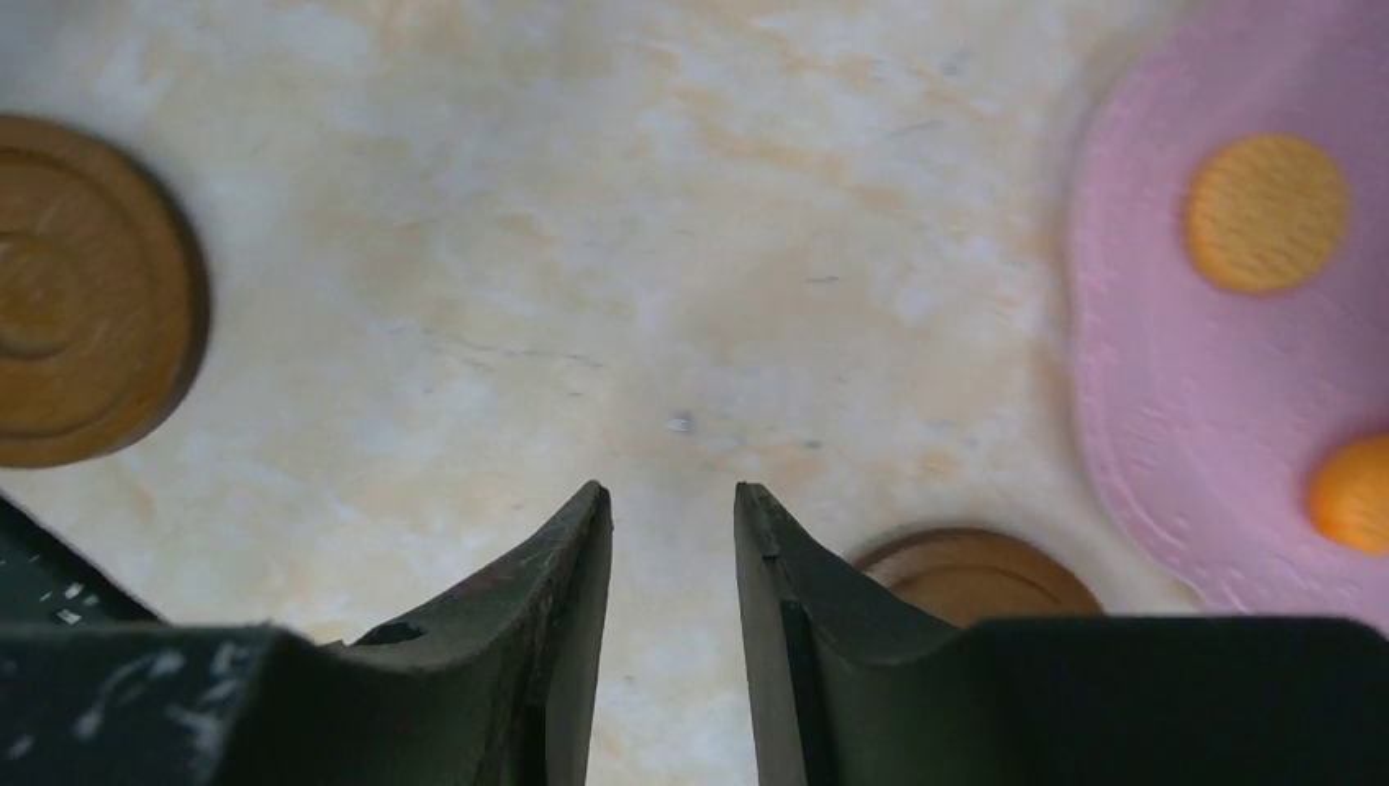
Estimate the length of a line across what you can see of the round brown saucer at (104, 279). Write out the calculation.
Physical size ≈ 9.6 cm
Opposite edges: (104, 144), (104, 452)
Size in pixels = 452 - 144 = 308 px
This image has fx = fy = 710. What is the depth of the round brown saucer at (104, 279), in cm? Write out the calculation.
Distance = focal length * physical size / size in pixels = 710 * 9.6 / 308 = 22.1 cm
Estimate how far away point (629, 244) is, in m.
0.23
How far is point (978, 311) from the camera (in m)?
0.23
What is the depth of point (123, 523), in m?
0.23
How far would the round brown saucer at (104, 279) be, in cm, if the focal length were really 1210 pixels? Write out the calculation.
Distance = focal length * physical size / size in pixels = 1210 * 9.6 / 308 = 37.7 cm
